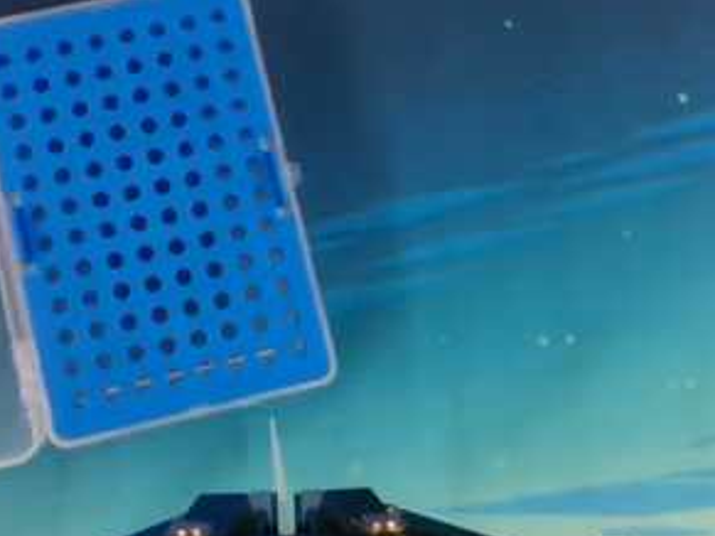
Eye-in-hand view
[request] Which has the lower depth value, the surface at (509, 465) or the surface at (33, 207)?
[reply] Of the surface at (509, 465) and the surface at (33, 207), the one in front from the camera's view is the surface at (33, 207).
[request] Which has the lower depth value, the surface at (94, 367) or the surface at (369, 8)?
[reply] Of the surface at (94, 367) and the surface at (369, 8), the one in front from the camera's view is the surface at (94, 367).
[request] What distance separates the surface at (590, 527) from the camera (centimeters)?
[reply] The distance between the lens and the surface at (590, 527) is 36.5 cm.
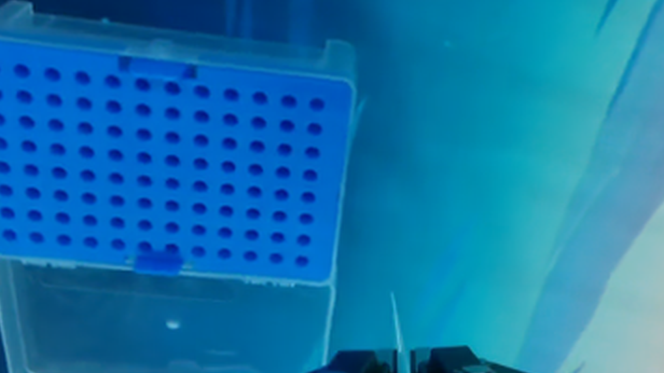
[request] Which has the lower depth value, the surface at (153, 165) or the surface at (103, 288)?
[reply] Of the surface at (153, 165) and the surface at (103, 288), the one in front from the camera's view is the surface at (153, 165).
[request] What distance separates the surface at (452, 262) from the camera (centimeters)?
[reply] The distance between the lens and the surface at (452, 262) is 34.2 cm.
